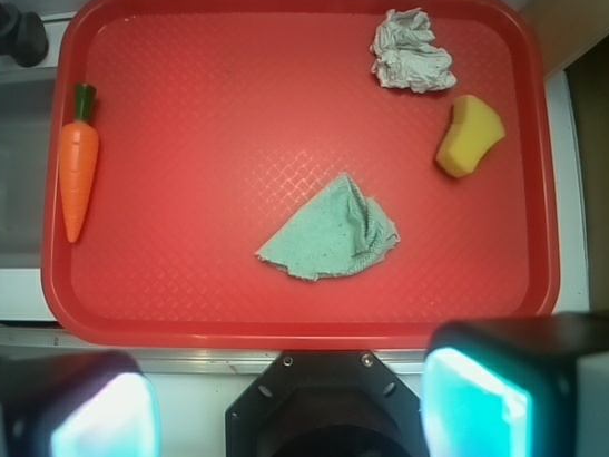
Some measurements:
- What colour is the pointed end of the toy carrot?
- Orange
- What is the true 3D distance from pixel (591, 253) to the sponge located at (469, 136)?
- 155 millimetres
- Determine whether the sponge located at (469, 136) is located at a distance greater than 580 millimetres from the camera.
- no
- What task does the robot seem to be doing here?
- Picking up or sorting items on a tray
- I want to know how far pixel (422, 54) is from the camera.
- 307 millimetres
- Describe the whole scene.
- A red tray with a raised rim holds a toy carrot on the left, a piece of pale green fabric-like material near the middle, a crumpled greyish-white piece at the upper right and a yellow sponge-like item below it. Dark gripper parts with glowing pale blue areas show at the bottom corners, and a black bracket sits between them.
